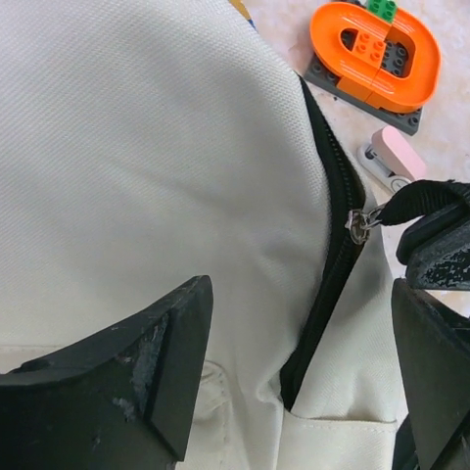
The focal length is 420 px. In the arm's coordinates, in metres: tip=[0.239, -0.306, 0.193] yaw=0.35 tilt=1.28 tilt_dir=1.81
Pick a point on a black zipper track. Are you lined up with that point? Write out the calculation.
Black zipper track: at (345, 186)
Where the gripper would land, going straight down: (293, 293)
Gap right in the picture ≈ 0.004 m
Gap up in the picture ≈ 0.024 m
Picture right, in the arm's axes = (cos(yaw), sin(yaw)) = (cos(0.35), sin(0.35)) = (0.939, 0.343)
Picture up, in the arm's axes = (-sin(yaw), cos(yaw)) = (-0.343, 0.939)
Move = gap right · picture right + gap up · picture up = 0.004 · (0.939, 0.343) + 0.024 · (-0.343, 0.939) = (-0.004, 0.024) m
Target = tip + move = (0.239, -0.306) + (-0.004, 0.024) = (0.235, -0.282) m
Distance to move = √((-0.004)² + 0.024²) = 0.024 m
Lined up (within 0.02 m)? 0.024 ≥ 0.02, so no
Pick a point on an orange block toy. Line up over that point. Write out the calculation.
Orange block toy: at (373, 66)
Where the gripper would land, going straight down: (293, 293)
Gap right in the picture ≈ 0.125 m
Gap up in the picture ≈ 0.269 m
Picture right, in the arm's axes = (cos(yaw), sin(yaw)) = (cos(0.35), sin(0.35)) = (0.939, 0.343)
Picture up, in the arm's axes = (-sin(yaw), cos(yaw)) = (-0.343, 0.939)
Move = gap right · picture right + gap up · picture up = 0.125 · (0.939, 0.343) + 0.269 · (-0.343, 0.939) = (0.025, 0.295) m
Target = tip + move = (0.239, -0.306) + (0.025, 0.295) = (0.264, -0.011) m
Distance to move = √(0.025² + 0.295²) = 0.296 m
Lined up already (within 0.02 m)? 0.296 ≥ 0.02, so no
